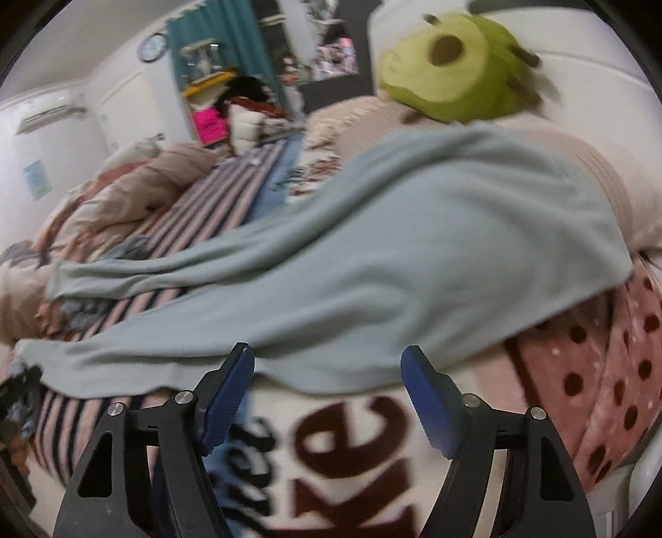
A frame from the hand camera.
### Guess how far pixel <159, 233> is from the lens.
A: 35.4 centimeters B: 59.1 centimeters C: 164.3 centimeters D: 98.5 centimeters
B

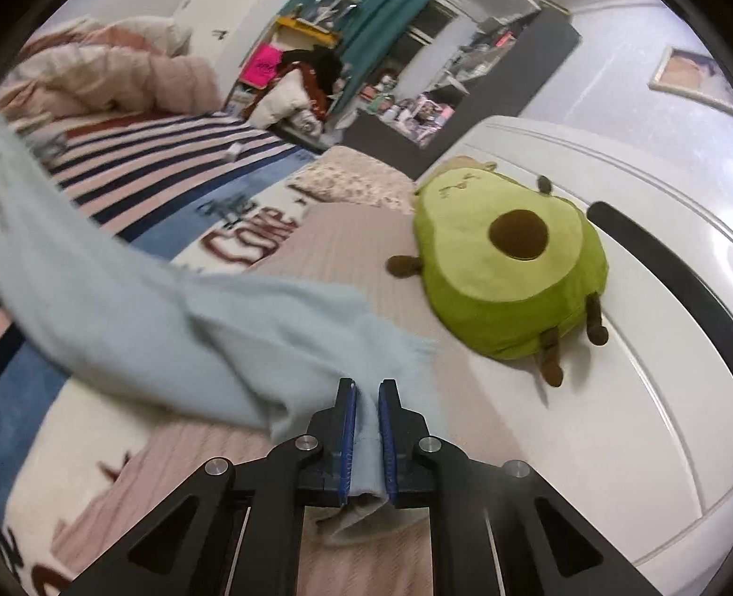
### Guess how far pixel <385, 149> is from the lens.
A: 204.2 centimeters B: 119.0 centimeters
B

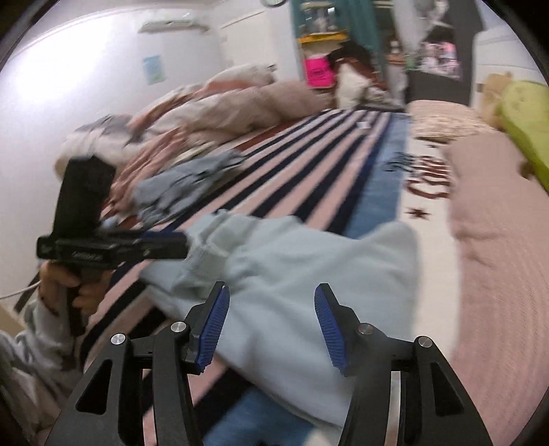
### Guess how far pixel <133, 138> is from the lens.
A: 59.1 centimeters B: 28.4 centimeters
A

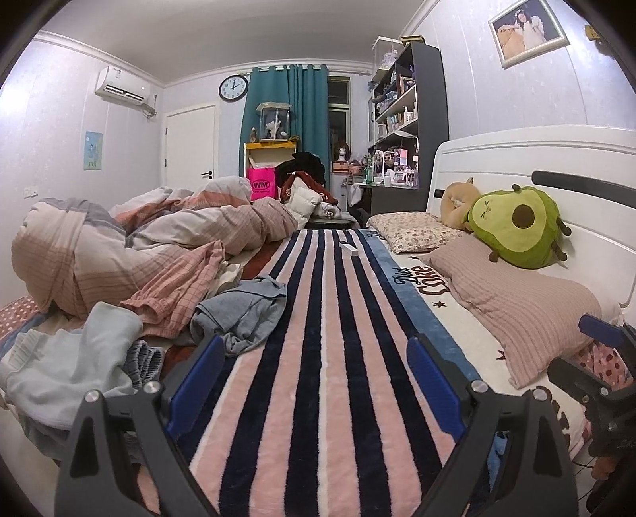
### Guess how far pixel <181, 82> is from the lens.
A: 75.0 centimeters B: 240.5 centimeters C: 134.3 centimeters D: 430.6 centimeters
B

